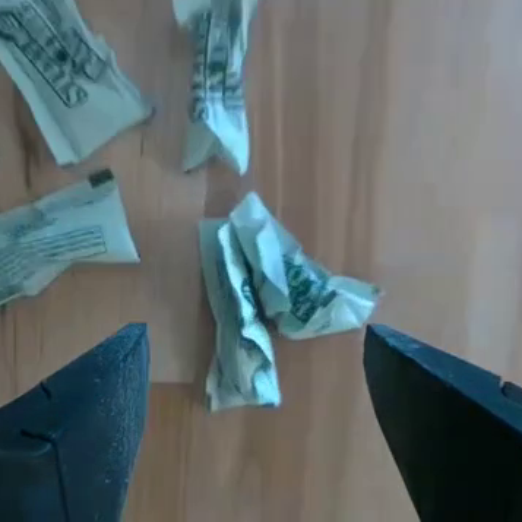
the crumpled sachet @ <241, 318> sideways distance from gripper:
Left: 0.4 centimetres
forward reach from fingertips to the crumpled sachet @ <241, 318>:
2.0 centimetres
